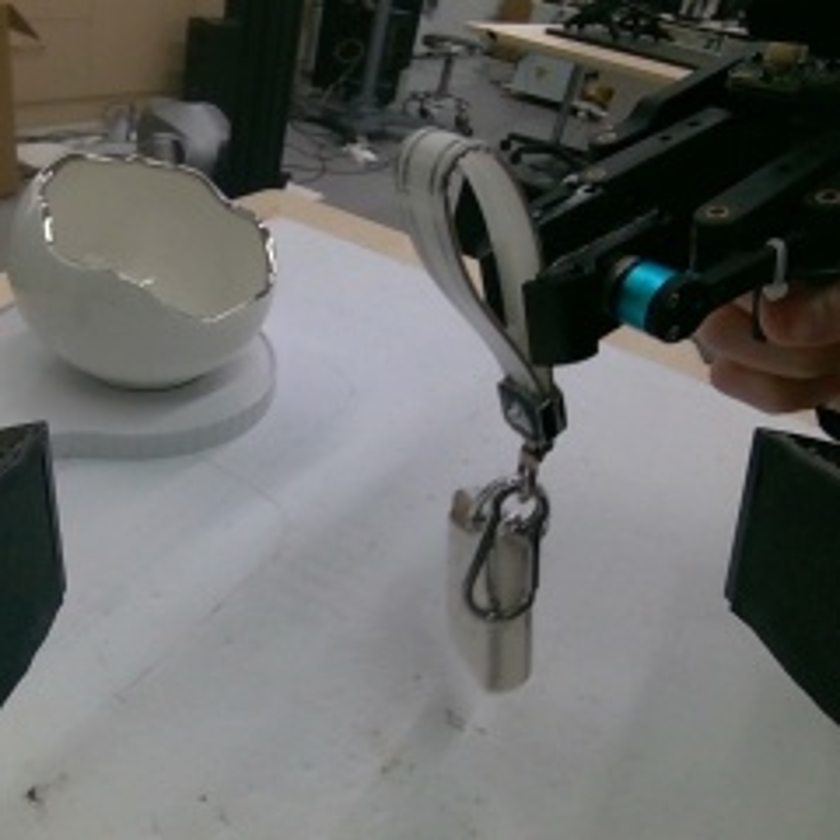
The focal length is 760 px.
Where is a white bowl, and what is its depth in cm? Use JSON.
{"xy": [141, 257], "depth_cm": 43.5}
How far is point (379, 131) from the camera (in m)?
3.450
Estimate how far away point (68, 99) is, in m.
2.896
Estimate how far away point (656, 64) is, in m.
1.727
